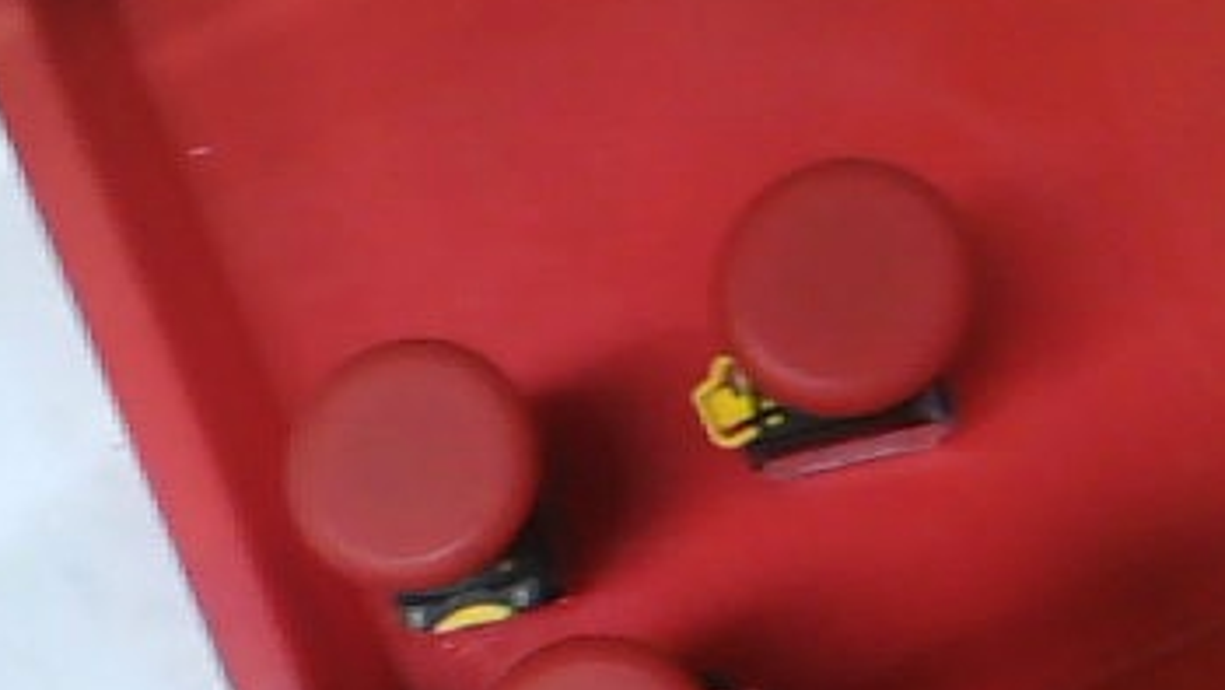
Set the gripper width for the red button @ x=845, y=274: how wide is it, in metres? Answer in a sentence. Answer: The red button @ x=845, y=274 is approximately 0.037 metres in width.
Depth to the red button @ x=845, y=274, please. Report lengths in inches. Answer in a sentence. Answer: The depth of the red button @ x=845, y=274 is 10.0 inches.
